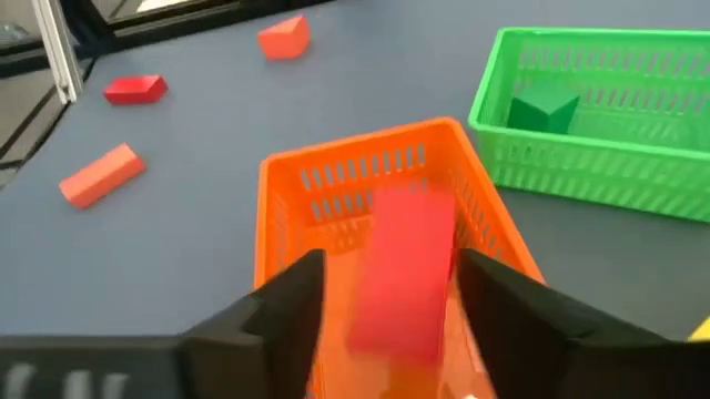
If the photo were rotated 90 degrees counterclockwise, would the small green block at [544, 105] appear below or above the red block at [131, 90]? above
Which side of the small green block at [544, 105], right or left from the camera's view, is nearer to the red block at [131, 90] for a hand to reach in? left
